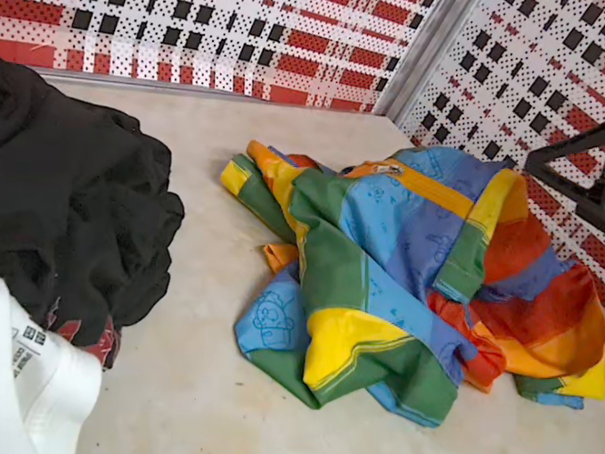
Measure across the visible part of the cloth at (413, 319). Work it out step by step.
Real span ≈ 20.9 cm
Edges: (410, 419), (419, 149)
Span in the image = √((419 - 410)² + (419 - 149)²) = 270 px
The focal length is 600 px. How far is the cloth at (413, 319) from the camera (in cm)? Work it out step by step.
Depth = focal length × real span / span in the image = 600 × 20.9 / 270 = 46.4 cm
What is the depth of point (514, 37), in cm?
82.6
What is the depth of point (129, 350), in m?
0.394
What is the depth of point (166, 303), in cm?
44.0
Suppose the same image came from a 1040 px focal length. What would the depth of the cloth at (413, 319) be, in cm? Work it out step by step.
Depth = focal length × real span / span in the image = 1040 × 20.9 / 270 = 80.5 cm
